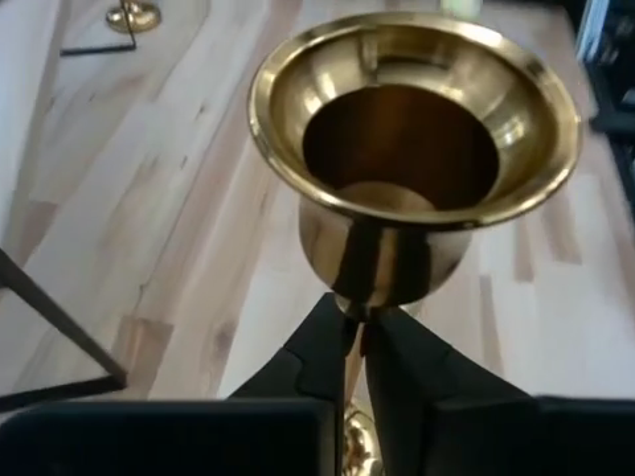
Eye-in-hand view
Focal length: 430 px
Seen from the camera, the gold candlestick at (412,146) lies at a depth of 9 cm.
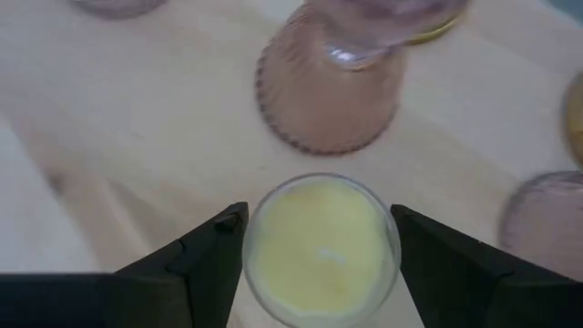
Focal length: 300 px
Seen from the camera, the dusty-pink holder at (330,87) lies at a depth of 14 cm.
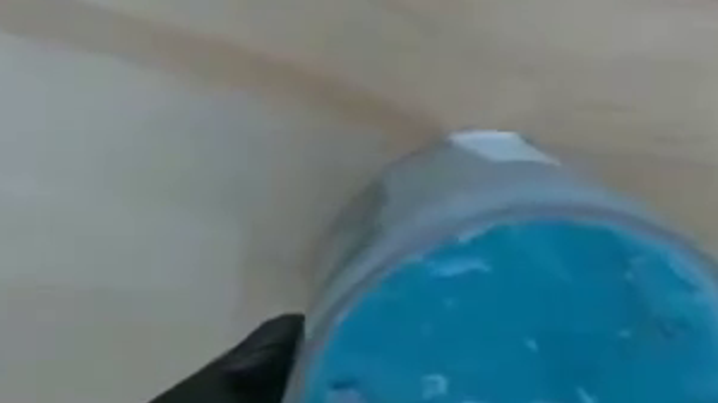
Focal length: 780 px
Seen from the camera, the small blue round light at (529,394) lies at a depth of 8 cm.
